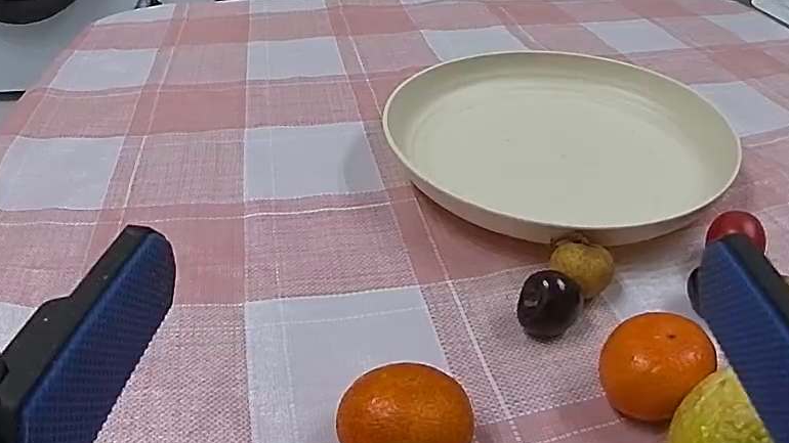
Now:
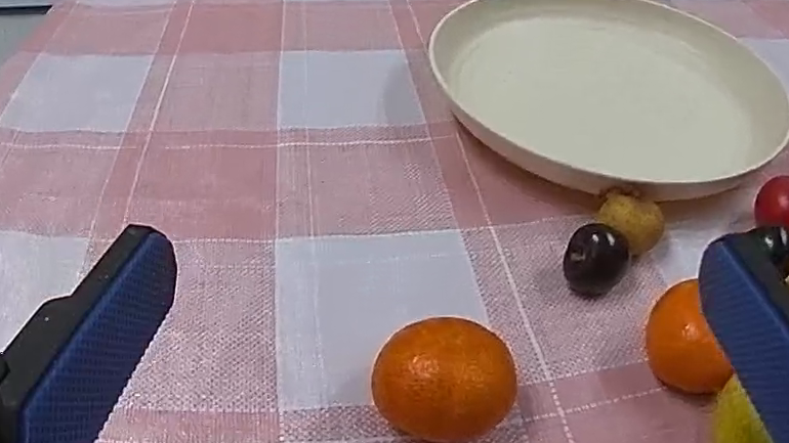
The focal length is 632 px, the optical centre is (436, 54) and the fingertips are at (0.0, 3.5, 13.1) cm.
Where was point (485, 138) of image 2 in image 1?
[440, 199]
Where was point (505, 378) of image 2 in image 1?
[462, 416]
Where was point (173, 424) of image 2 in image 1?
out of view
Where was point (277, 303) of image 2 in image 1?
[249, 360]
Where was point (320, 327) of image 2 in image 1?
[290, 380]
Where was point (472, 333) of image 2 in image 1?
[429, 375]
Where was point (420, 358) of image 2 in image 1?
[379, 399]
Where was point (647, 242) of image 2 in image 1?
[598, 286]
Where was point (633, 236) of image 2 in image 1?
[584, 281]
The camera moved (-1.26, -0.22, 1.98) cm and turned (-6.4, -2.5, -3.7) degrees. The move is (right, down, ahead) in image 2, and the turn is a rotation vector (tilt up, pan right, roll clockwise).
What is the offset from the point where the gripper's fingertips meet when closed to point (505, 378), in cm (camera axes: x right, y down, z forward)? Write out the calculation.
Match in image 1: (462, 416)
Lens distortion: too large to triangulate
Estimated depth ≈ 18.8 cm
Right of the camera ≈ 2.3 cm
Down from the camera ≈ 10.7 cm
Offset = (right, down, depth) - fingertips = (2.3, 10.7, 18.8) - (0.0, 3.5, 13.1) = (2.3, 7.2, 5.7) cm
Between the fingers? no
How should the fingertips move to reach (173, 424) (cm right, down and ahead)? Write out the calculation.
Match in image 1: out of view, so can't triangulate
Estimated depth ≈ 18.4 cm
Right of the camera ≈ -9.4 cm
Down from the camera ≈ 13.3 cm
Offset = (right, down, depth) - fingertips = (-9.4, 13.3, 18.4) - (0.0, 3.5, 13.1) = (-9.4, 9.8, 5.3) cm
Between the fingers? no
